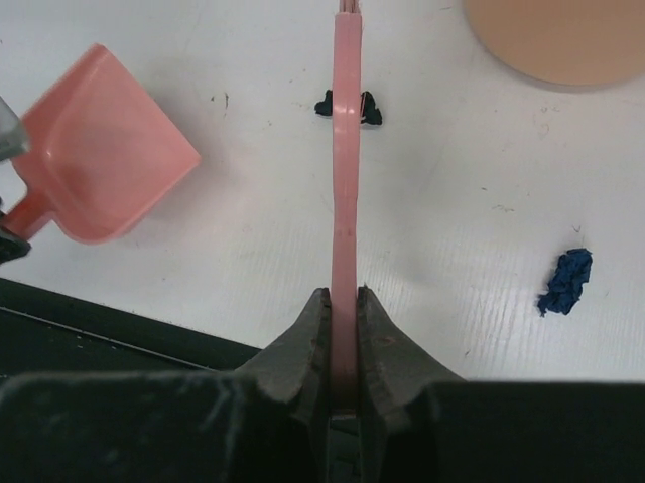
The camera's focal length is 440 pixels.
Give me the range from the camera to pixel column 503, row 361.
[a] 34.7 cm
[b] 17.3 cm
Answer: [a] 34.7 cm
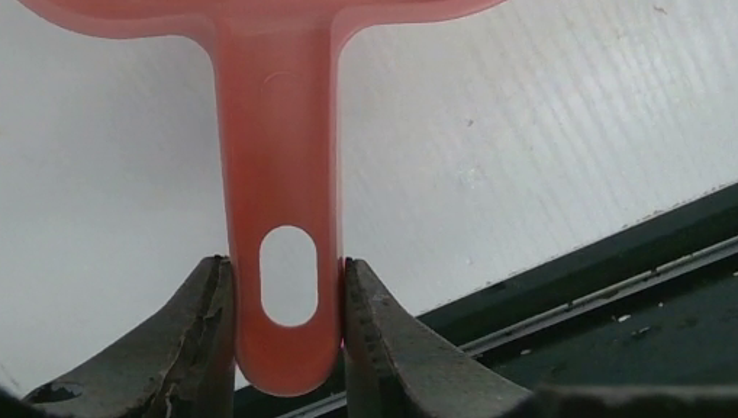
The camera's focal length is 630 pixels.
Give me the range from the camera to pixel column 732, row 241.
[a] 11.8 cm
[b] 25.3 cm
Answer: [b] 25.3 cm
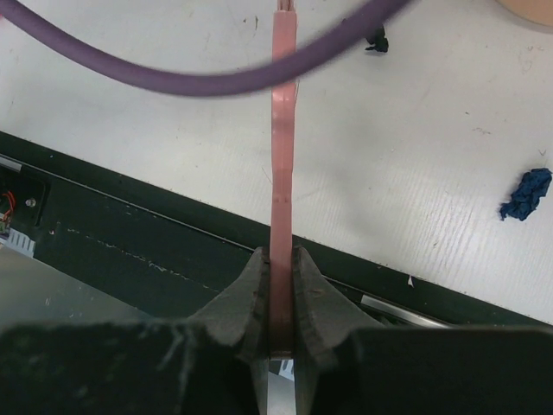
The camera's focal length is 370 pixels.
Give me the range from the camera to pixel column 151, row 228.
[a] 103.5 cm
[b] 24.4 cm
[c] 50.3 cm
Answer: [c] 50.3 cm
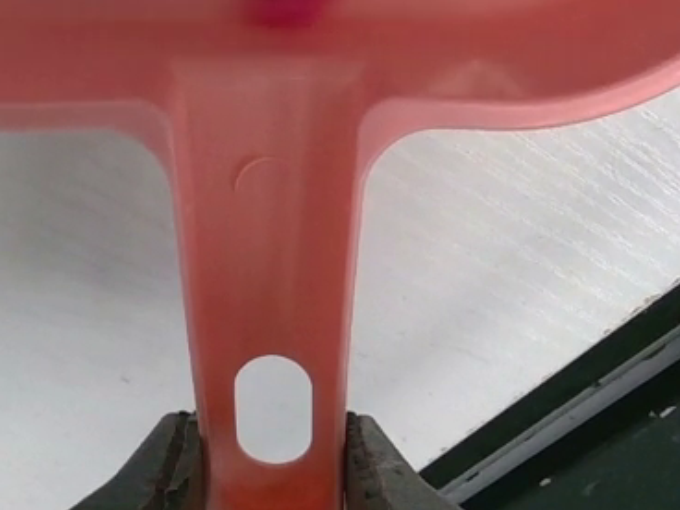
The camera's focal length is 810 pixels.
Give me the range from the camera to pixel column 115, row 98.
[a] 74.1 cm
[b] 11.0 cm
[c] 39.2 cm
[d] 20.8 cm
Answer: [b] 11.0 cm
